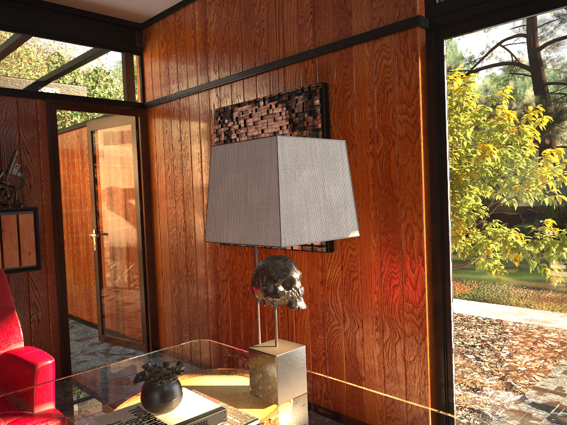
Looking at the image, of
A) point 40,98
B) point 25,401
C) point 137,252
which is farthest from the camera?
point 137,252

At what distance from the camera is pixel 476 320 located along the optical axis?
6.95 ft

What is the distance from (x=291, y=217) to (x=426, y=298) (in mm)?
1217

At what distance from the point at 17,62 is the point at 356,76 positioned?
7.47ft

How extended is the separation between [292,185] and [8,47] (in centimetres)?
283

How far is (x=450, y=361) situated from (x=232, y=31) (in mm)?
2245

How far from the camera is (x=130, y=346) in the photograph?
13.2ft

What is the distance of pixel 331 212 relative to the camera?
133cm

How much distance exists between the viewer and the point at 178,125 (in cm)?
353

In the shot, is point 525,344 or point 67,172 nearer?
point 525,344

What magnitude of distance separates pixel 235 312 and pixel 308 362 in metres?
0.66

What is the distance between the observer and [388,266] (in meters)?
2.32

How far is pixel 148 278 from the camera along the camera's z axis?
3.84m

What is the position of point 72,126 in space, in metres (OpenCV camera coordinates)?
(-2.07, -0.84, 4.82)

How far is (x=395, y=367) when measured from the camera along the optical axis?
2331mm

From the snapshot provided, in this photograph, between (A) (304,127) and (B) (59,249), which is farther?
(B) (59,249)

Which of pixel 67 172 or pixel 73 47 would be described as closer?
pixel 73 47

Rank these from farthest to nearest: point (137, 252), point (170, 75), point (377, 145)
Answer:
point (137, 252)
point (170, 75)
point (377, 145)

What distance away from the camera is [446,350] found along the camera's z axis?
2216mm

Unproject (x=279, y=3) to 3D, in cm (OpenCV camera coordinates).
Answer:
(-2, -117, 274)

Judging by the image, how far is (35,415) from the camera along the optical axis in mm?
1360

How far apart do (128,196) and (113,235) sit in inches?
15.5

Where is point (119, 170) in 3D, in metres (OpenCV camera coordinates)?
(-1.34, -0.35, 4.01)
